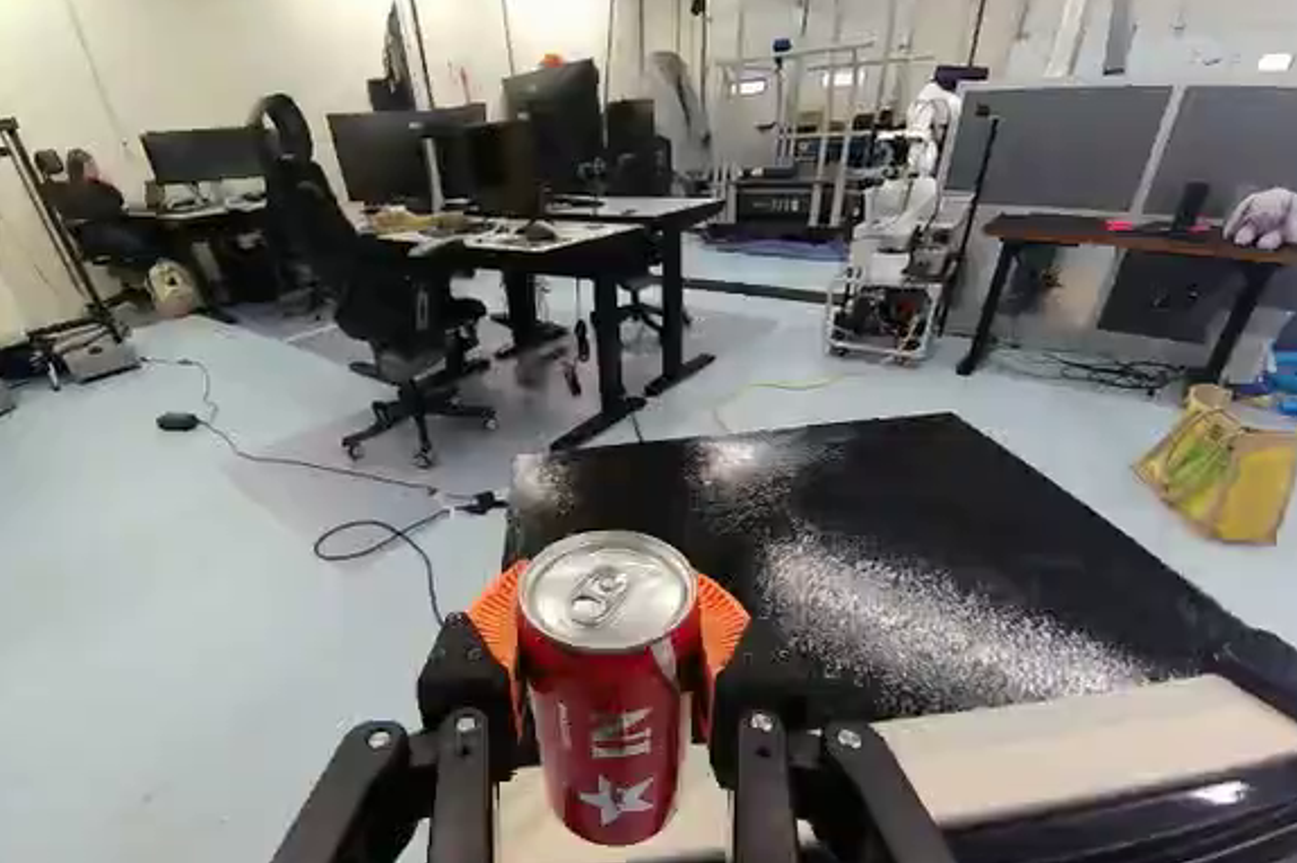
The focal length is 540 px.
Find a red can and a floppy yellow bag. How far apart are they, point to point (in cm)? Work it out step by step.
Red can: at (606, 597), depth ≈ 16.1 cm
Floppy yellow bag: at (1225, 471), depth ≈ 153.6 cm
Gap in the image plane ≈ 180.9 cm
Depth gap = 153.6 - 16.1 = 137.5 cm
Straight-line distance = √(gap in the image plane² + depth gap²) = √(180.9² + 137.5²) = 227.2 cm
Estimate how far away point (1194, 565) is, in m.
1.491
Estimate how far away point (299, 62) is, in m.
4.639
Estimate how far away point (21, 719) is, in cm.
124.9
